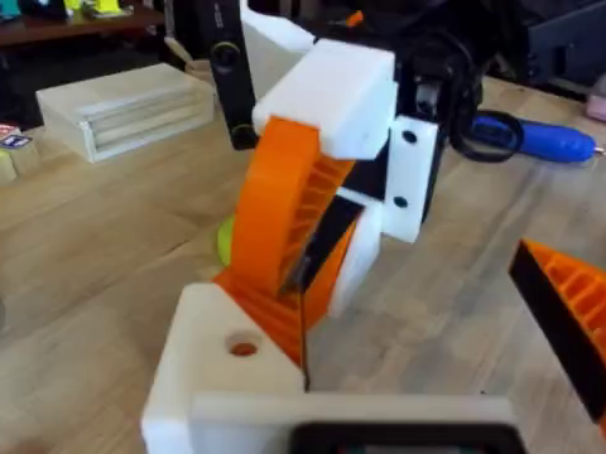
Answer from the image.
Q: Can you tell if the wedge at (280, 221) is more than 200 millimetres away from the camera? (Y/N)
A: N.
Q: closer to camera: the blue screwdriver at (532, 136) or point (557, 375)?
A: point (557, 375)
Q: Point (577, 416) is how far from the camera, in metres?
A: 0.324
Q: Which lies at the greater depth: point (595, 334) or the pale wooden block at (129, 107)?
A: pale wooden block at (129, 107)
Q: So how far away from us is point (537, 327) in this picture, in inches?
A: 15.3
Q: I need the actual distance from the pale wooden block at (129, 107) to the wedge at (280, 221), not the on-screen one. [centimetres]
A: 50.0
